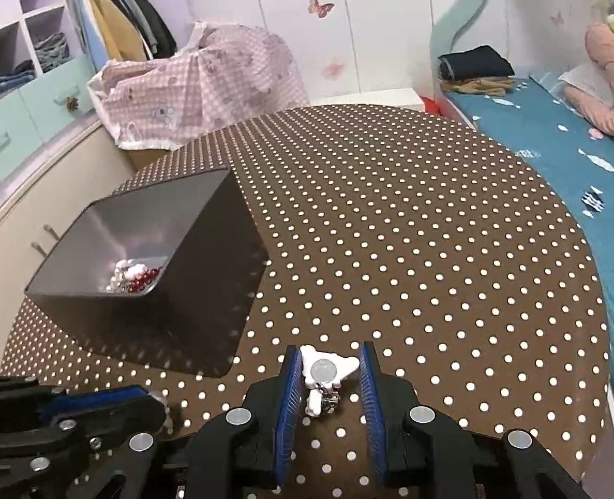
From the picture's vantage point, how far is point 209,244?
149mm

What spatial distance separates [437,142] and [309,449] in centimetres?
28.2

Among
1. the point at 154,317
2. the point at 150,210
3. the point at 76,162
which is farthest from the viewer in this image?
the point at 76,162

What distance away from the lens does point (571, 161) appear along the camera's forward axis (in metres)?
0.684

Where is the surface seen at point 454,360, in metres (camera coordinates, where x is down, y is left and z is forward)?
(0.050, -0.068, 0.130)

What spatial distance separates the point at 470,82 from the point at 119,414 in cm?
151.1

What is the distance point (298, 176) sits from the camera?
0.288 m

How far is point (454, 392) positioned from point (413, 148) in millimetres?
229

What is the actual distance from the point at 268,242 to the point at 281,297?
5.5 centimetres

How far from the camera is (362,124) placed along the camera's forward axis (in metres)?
0.348

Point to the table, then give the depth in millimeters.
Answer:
[411, 246], 190 millimeters

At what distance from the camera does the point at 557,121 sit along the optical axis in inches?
34.45

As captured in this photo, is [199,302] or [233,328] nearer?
[199,302]

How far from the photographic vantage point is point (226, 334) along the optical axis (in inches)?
6.11

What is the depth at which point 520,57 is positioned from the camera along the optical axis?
116.7 cm

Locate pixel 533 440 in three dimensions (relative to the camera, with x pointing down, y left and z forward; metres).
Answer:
(0.047, -0.056, 0.054)

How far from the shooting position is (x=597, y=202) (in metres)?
0.545

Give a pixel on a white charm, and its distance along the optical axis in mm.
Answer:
(326, 376), 117 mm

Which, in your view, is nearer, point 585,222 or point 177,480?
point 177,480
